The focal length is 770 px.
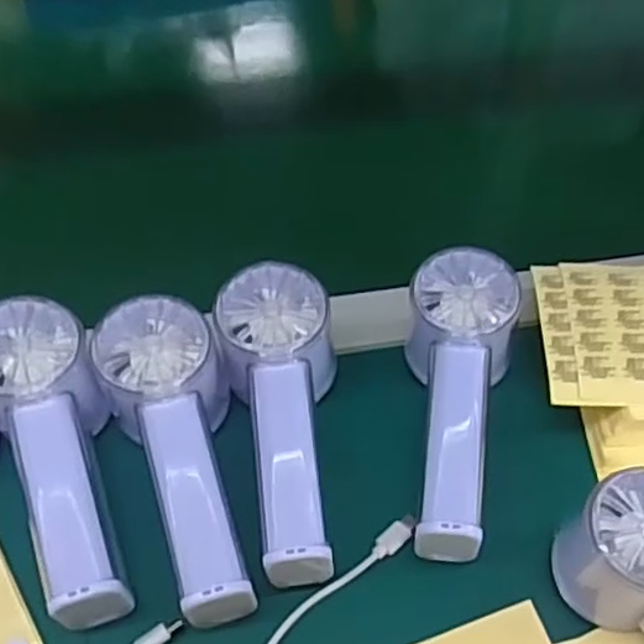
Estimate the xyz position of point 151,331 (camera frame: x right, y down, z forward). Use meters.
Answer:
(-0.080, 0.007, 0.384)

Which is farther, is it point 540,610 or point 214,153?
point 214,153

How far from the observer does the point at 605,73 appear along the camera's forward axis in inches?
41.50

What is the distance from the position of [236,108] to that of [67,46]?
158 millimetres

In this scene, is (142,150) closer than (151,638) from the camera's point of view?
No

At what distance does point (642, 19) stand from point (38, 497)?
0.977m

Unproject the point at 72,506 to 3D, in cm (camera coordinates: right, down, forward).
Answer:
(-10.7, 8.1, 34.1)

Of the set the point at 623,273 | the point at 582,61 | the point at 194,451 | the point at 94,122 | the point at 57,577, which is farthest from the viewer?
the point at 582,61

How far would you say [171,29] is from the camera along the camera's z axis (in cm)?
79.1

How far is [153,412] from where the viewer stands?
0.367m

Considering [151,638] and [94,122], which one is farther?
[94,122]

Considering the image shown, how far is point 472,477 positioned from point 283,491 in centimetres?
8.5

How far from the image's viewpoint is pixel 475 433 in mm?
352

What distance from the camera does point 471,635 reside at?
329 millimetres

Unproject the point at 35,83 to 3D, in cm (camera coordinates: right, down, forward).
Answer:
(-25.8, -21.1, 79.4)

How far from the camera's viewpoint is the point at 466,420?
1.163 ft

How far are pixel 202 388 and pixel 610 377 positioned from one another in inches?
7.92

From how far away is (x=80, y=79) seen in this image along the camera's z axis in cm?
79.8

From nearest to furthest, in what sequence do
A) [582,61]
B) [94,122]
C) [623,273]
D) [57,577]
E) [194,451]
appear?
[57,577] < [194,451] < [623,273] < [94,122] < [582,61]

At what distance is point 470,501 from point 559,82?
0.854 metres

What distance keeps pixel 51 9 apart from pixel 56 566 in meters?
0.597

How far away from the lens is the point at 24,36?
779 mm

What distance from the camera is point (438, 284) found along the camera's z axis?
39.5 cm
